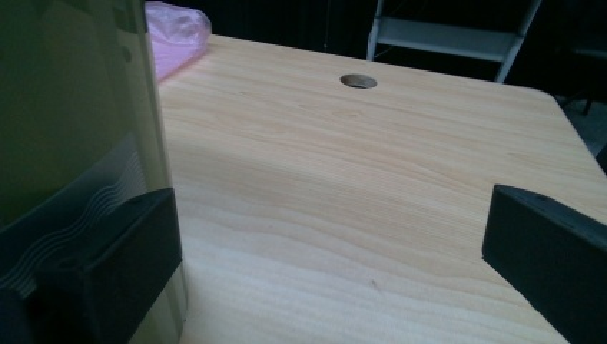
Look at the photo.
i need the depth for the surface at [540, 245]
I need it in centimetres. Number only. Answer: 7
Depth estimate for the surface at [271, 33], please. I need it in centimetres. Number only. Answer: 187
What's the 3D distance the surface at [166, 78] to the surface at [271, 33], in centimetres? Number only. Answer: 165
Depth of the surface at [166, 78] from the viewer, in centimetres? Number only. Answer: 39
Please report the distance between the lens and the surface at [327, 89]. I need it in centimetres. Number only. Answer: 39
